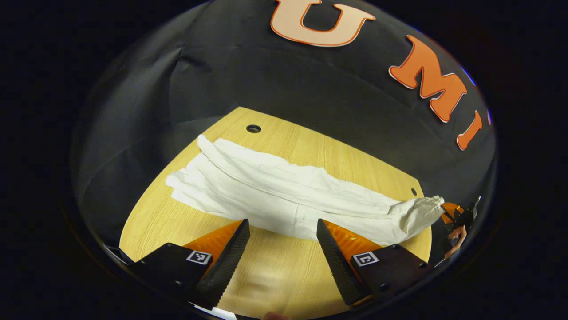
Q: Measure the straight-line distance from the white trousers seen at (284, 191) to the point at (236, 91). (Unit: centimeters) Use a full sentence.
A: The white trousers seen at (284, 191) and the point at (236, 91) sit about 50.3 centimeters from each other.
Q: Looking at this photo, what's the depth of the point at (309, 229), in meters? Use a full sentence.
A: Seen from the camera, the point at (309, 229) lies at a depth of 0.279 meters.
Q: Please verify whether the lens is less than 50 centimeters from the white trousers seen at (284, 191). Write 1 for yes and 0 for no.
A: 1
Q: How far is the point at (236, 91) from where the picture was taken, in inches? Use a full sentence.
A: The point at (236, 91) is at a depth of 20.4 inches.
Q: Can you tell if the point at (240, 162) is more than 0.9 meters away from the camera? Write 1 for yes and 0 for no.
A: 0
